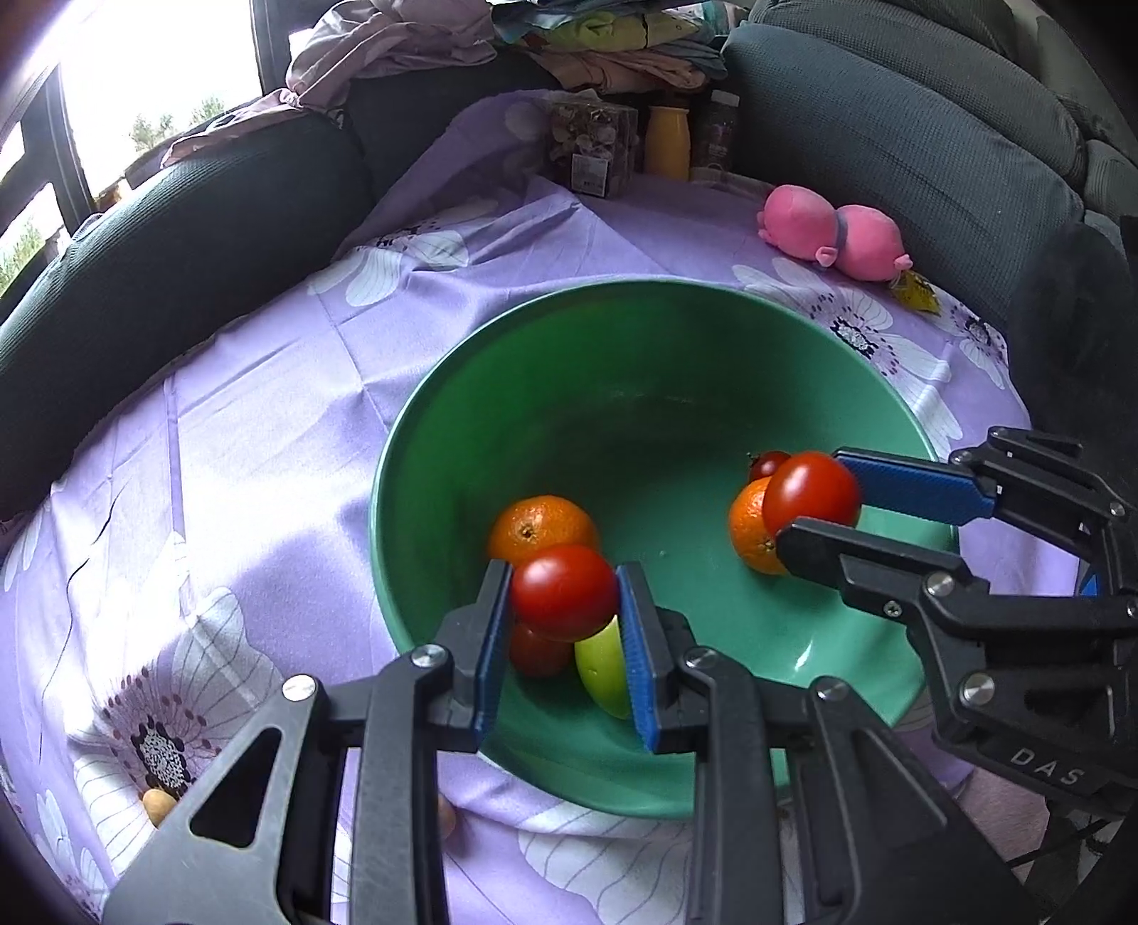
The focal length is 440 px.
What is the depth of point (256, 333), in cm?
31.4
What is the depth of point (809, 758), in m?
0.057
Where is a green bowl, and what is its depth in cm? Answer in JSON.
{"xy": [630, 399], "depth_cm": 22.4}
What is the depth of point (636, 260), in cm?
32.8
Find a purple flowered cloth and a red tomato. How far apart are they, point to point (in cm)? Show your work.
Purple flowered cloth: at (207, 576), depth ≈ 15.7 cm
Red tomato: at (562, 592), depth ≈ 10.4 cm
Difference across the image ≈ 18.2 cm
Depth difference = 15.7 − 10.4 = 5.3 cm
Distance = √(difference across the image² + depth difference²) = √(18.2² + 5.3²) = 19.0 cm
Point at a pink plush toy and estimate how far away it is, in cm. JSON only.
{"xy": [855, 239], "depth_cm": 35.0}
